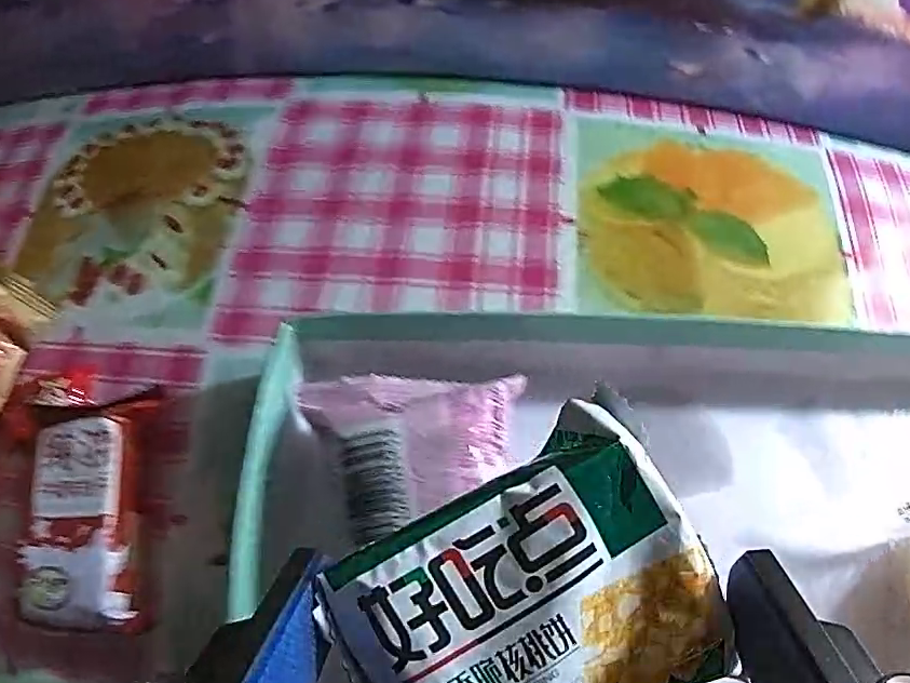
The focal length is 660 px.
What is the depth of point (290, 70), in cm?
26.8
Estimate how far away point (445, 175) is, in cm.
25.0
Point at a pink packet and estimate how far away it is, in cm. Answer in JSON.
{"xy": [412, 442], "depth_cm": 16.8}
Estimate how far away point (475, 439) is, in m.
0.169
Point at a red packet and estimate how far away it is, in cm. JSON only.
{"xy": [83, 573], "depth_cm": 15.9}
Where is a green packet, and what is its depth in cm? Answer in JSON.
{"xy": [515, 632], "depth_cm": 10.4}
